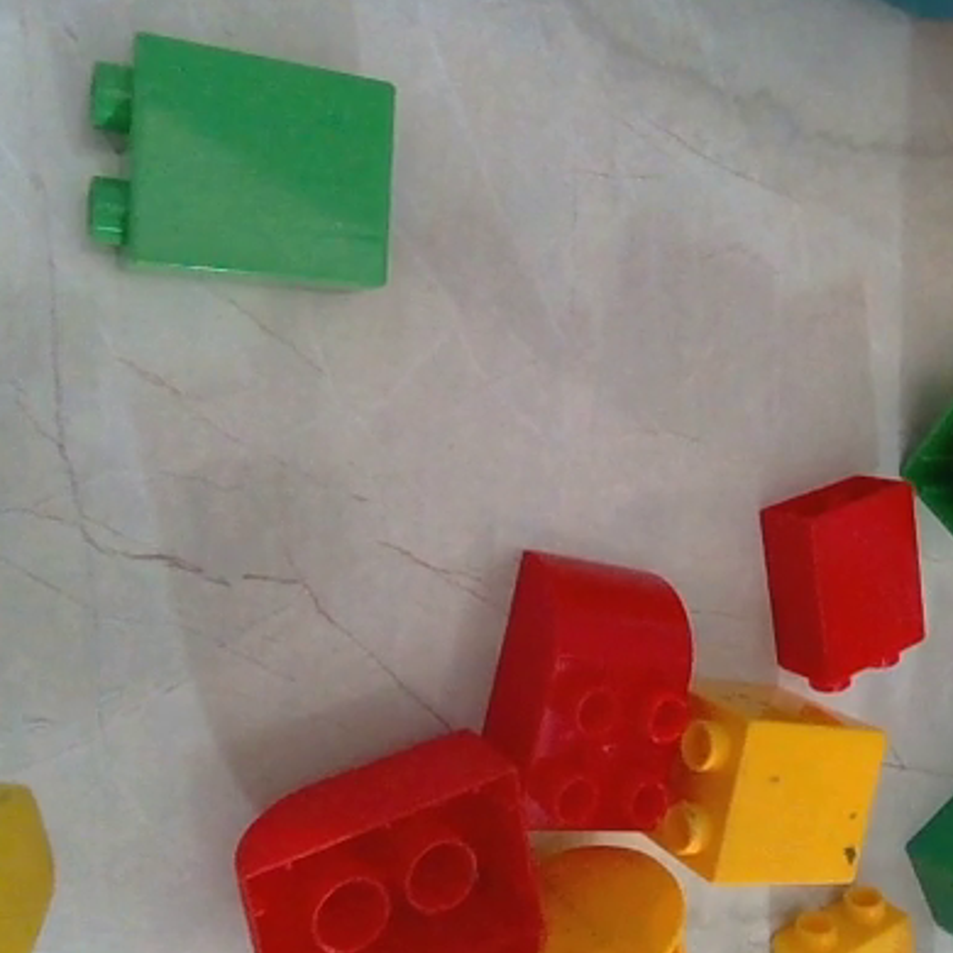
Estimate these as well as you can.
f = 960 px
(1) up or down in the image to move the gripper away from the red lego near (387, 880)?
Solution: Up.
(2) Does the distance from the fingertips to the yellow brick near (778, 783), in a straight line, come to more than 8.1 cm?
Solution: Yes.
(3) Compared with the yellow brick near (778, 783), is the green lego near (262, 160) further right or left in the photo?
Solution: Left.
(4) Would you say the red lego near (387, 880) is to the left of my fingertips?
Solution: Yes.
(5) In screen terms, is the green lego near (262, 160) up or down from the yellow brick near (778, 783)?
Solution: Up.
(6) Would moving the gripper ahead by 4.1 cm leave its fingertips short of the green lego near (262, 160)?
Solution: Yes.
